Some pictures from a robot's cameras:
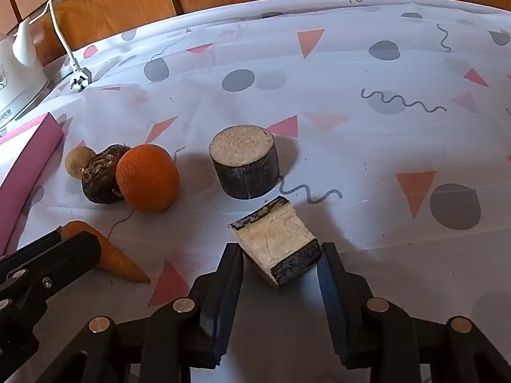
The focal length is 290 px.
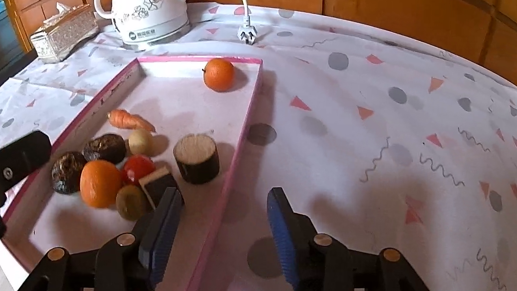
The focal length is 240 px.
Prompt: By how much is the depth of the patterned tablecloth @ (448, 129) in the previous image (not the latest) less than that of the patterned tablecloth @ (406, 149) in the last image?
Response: 3.6 centimeters.

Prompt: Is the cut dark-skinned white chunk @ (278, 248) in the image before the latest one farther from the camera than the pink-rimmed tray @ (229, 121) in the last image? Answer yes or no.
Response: No.

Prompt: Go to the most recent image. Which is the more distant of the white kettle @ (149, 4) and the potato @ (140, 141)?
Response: The white kettle.

